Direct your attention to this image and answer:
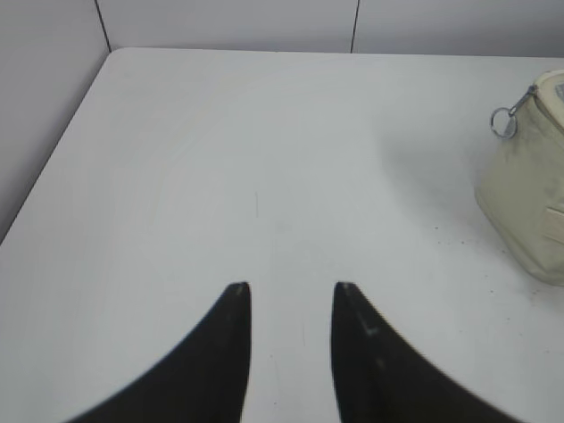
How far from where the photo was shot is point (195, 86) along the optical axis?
0.619 meters

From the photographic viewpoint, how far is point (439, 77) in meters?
0.649

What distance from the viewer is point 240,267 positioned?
425mm

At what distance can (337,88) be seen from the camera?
625 millimetres

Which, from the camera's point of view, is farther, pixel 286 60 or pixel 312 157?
pixel 286 60

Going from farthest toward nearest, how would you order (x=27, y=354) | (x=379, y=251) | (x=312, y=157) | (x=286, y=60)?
(x=286, y=60) → (x=312, y=157) → (x=379, y=251) → (x=27, y=354)

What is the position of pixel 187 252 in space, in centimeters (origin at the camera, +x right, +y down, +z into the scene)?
(-9.3, 4.0, 43.4)

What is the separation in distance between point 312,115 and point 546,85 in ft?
0.902

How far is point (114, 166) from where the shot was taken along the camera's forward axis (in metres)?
0.510

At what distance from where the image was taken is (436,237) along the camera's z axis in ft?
1.499

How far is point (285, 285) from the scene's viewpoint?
0.413 m

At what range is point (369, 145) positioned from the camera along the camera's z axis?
54.7cm

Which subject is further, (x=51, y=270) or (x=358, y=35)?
(x=358, y=35)

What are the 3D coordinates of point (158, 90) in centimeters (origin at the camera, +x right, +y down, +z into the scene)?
(-17.3, -16.9, 61.1)

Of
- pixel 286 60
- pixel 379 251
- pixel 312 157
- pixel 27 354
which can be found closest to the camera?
pixel 27 354

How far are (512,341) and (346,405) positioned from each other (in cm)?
34.8

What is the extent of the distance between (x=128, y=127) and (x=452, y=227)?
0.405 metres

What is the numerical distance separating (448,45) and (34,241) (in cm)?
68.1

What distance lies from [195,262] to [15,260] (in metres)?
0.170

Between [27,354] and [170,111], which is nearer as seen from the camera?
[27,354]

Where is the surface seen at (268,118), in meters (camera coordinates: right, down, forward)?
(-0.018, -0.124, 0.577)

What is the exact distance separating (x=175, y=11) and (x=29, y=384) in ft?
1.790

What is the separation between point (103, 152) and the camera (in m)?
0.526
